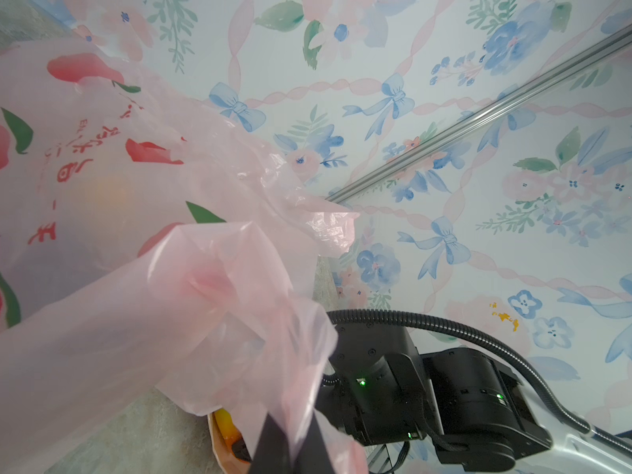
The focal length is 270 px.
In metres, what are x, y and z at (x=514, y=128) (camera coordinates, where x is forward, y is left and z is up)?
(0.812, -0.560, 0.287)

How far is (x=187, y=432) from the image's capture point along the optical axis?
304 millimetres

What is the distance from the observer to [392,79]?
663 millimetres

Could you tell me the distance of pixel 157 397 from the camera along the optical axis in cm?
28.9

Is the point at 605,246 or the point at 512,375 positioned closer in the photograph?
the point at 512,375

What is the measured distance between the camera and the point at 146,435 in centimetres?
26.7

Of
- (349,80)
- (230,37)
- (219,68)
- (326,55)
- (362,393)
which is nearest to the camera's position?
(362,393)

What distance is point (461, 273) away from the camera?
0.79 metres

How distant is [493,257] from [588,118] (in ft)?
1.28

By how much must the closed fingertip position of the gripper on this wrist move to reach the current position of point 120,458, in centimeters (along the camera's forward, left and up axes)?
(14.8, 18.4, -15.1)

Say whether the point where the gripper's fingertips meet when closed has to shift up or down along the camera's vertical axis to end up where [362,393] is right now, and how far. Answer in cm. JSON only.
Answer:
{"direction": "down", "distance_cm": 7.1}

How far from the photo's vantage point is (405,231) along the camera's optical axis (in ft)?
2.92

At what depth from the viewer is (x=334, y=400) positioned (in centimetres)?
27.3

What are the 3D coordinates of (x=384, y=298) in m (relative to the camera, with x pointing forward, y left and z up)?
(0.867, -0.213, -0.186)

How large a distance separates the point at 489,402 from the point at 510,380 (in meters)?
0.04

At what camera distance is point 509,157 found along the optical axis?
0.80 meters

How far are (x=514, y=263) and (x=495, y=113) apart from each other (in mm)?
412

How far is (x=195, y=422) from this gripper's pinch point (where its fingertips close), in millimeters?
312

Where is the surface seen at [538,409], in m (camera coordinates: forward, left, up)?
(0.250, -0.196, -0.143)

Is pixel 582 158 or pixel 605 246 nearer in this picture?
pixel 605 246

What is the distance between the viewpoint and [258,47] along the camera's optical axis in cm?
51.0

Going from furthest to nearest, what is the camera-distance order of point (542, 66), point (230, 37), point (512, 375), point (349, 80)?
point (542, 66) → point (349, 80) → point (230, 37) → point (512, 375)

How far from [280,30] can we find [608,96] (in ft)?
2.68

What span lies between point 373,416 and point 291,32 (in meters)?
0.59

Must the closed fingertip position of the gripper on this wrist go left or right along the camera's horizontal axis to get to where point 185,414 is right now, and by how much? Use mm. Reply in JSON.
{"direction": "left", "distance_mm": 152}

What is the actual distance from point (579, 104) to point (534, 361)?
24.40 inches

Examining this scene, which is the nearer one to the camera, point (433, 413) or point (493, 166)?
point (433, 413)
